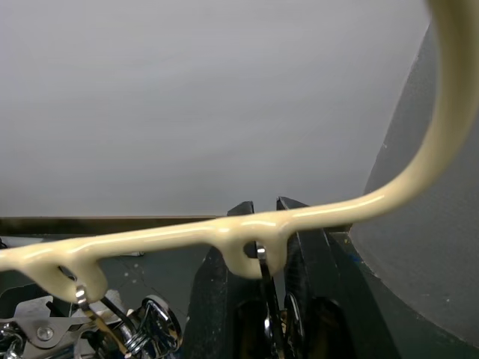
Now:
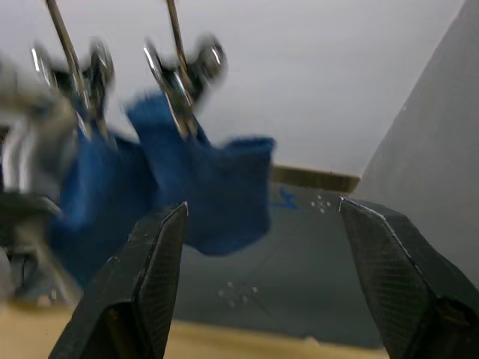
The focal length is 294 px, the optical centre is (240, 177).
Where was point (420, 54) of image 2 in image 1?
[389, 97]
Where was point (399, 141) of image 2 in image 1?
[386, 178]
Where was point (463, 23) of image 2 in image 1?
[423, 67]
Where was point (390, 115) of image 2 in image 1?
[372, 154]
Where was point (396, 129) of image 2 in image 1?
[381, 167]
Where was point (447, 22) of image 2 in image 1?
[408, 67]
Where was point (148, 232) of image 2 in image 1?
on the gripper
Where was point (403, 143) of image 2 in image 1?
[391, 180]
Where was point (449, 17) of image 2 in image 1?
[408, 63]
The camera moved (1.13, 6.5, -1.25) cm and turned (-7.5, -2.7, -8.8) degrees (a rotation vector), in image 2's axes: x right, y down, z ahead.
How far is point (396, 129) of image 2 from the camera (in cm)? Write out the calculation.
In image 1: (381, 167)
Lens distortion: small
Corrected for the turn = (381, 167) rotated by (7.5, 2.7, 8.8) degrees = (403, 151)
Disparity in y = 151 - 129 = 22 px
Pixels from centre = 151 - 177 = -26 px
Depth = (focal length * move down - pixels from centre * move ahead) / disparity = (294 * 6.5 - (-26) * (-1.25)) / 22 = (1911 - 32.5) / 22 = 1878.5 / 22 = 85.4 cm
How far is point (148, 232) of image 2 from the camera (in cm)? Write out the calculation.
In image 1: it moves with the camera, so can't triangulate
Depth by eye ~ 7.8 cm
